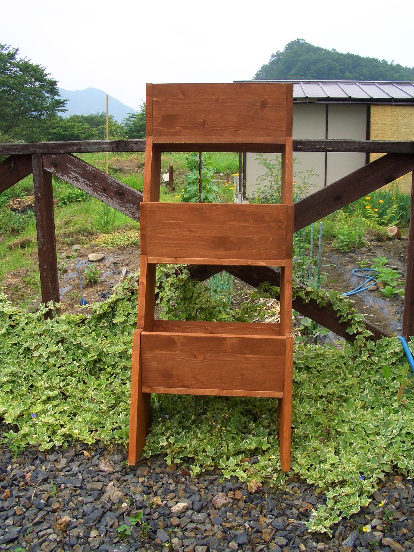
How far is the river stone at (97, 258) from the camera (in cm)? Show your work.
Edges: (87, 257), (104, 257)
Real span ≈ 15.8 cm
Span in the image = 104 − 87 = 17 px
Focal length ≈ 560 px
Distance = focal length × real span / span in the image = 560 × 15.8 / 17 = 520.5 cm
